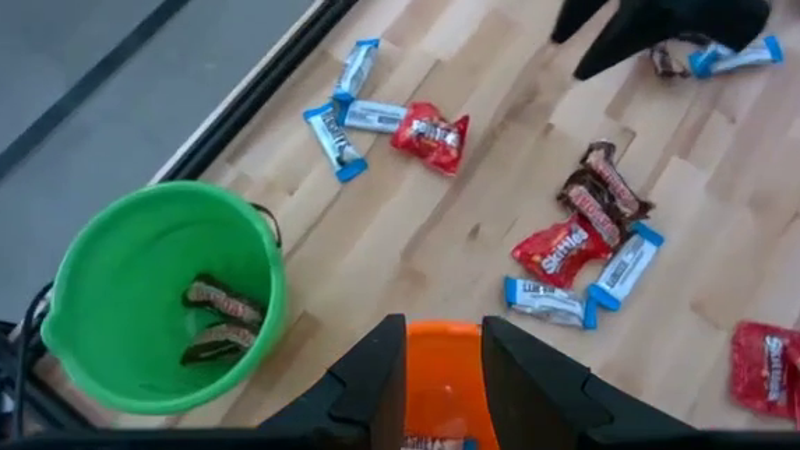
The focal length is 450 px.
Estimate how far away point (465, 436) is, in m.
0.402
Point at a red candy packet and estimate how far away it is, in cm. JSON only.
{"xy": [761, 372], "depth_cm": 41.6}
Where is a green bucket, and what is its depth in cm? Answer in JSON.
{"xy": [182, 229], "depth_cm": 38.4}
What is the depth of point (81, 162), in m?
1.434
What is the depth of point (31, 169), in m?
1.432
